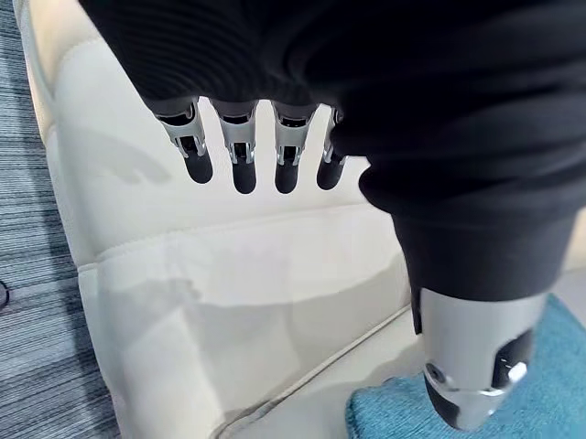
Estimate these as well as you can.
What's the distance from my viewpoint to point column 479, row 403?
Maybe 7.3 cm.
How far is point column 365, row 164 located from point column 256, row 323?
Somewhere around 27.8 cm.
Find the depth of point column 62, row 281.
50.2 cm from the camera.
